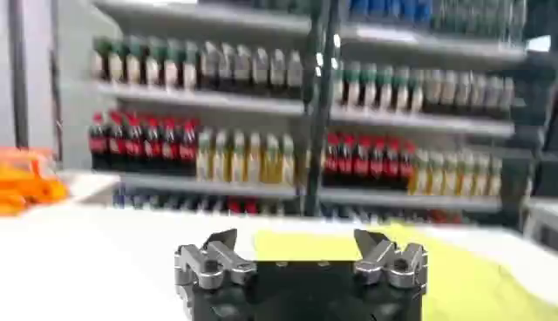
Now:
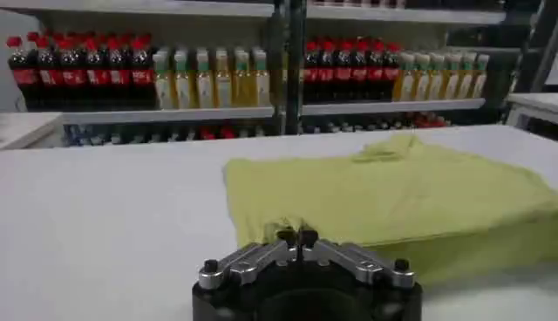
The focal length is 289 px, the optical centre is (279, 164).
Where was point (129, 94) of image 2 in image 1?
[174, 166]
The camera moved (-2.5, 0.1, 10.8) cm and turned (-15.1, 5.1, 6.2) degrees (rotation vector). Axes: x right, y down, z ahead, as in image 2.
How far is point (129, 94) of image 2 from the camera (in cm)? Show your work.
Same point in image 1: (174, 166)
Lens distortion: small
Corrected for the turn = (174, 166) rotated by (15.1, -5.1, -6.2) degrees = (137, 101)
Disparity in x = 137 − 129 = 8 px, too small to triangulate
Depth by eye ≈ 103.6 cm
